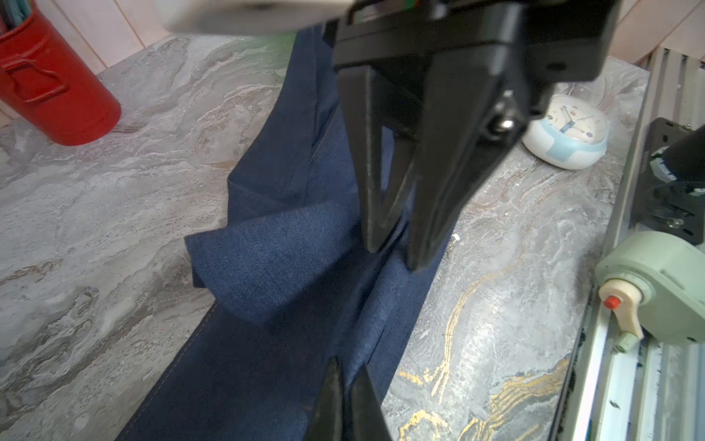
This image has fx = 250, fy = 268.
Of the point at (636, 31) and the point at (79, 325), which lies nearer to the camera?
the point at (79, 325)
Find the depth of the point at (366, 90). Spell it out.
ten centimetres
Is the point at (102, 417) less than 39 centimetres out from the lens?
yes
